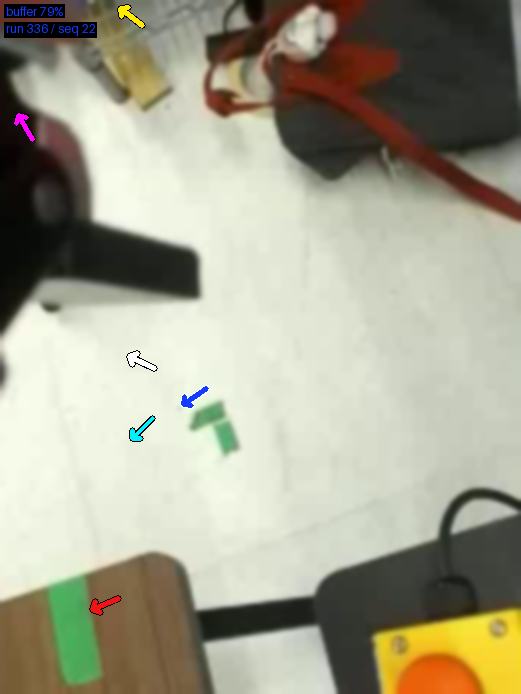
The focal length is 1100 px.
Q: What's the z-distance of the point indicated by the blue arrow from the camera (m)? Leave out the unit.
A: 1.47
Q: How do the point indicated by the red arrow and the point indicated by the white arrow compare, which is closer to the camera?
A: point indicated by the red arrow
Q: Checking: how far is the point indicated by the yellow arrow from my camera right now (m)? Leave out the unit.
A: 1.60
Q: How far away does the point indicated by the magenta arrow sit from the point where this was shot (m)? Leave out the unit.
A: 0.12
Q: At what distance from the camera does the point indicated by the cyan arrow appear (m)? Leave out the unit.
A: 1.48
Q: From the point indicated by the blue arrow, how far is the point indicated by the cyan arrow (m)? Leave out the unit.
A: 0.08
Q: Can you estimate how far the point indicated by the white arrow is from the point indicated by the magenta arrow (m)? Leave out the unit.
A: 1.41
